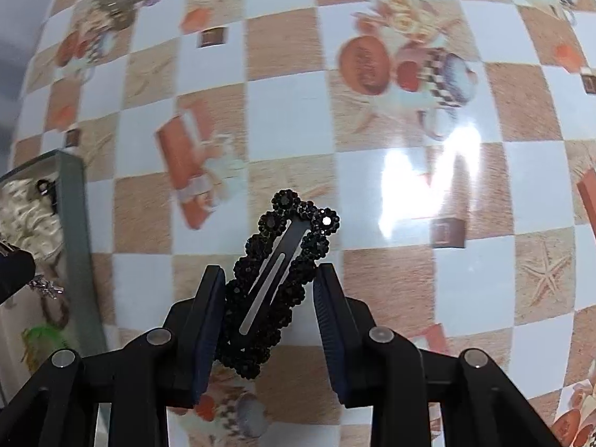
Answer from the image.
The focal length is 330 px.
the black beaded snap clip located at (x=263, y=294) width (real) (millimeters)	30
